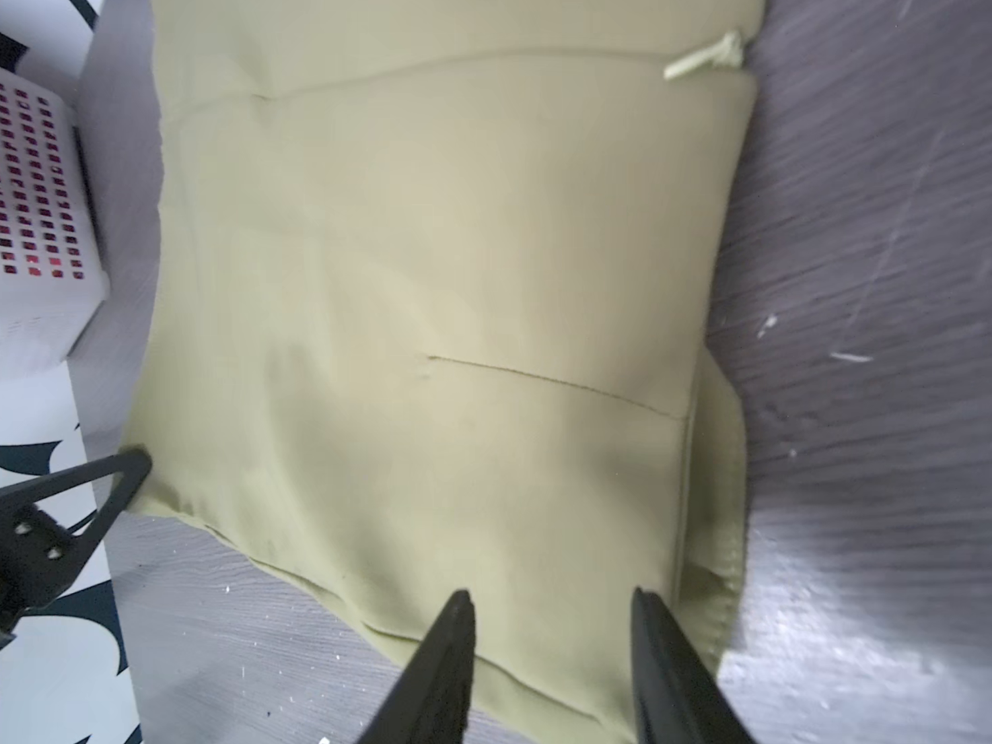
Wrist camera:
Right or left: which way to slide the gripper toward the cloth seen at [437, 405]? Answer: Going by the photo, left.
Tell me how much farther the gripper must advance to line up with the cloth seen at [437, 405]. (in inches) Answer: Roughly 2.3 in ahead of the tips.
